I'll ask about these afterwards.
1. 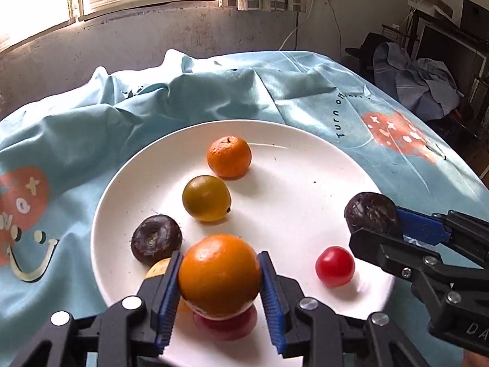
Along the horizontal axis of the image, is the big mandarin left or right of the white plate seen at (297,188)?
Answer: left
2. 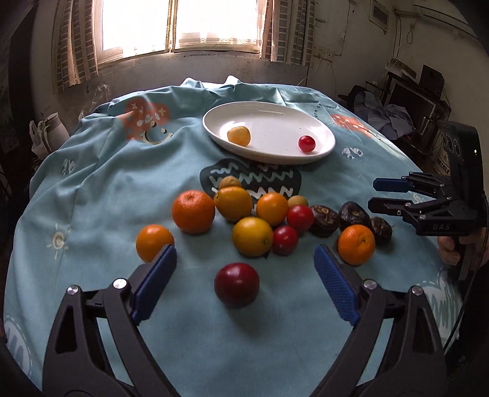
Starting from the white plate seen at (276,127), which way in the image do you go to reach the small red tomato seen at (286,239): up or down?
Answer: down
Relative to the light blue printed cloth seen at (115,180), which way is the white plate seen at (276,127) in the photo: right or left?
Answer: right
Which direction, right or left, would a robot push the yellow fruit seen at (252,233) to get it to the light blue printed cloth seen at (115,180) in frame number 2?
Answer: left
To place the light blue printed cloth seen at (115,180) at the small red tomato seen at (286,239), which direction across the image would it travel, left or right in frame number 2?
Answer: right
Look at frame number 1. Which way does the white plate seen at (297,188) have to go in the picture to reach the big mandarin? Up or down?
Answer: down
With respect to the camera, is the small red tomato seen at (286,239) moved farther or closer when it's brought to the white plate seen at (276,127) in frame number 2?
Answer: farther
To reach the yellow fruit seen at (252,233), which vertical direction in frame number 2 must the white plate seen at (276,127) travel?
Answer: down
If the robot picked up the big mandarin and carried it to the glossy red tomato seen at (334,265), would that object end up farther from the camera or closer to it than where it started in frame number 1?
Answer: farther
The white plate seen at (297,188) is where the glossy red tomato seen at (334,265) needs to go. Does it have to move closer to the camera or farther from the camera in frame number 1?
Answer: farther
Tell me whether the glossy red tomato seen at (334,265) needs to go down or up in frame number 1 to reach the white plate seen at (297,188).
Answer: up
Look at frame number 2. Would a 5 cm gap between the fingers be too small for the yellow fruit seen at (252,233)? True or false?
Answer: false
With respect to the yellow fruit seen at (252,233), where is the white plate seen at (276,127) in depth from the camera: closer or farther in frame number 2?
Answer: farther
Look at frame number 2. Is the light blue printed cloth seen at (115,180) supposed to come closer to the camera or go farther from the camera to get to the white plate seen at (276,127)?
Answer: farther
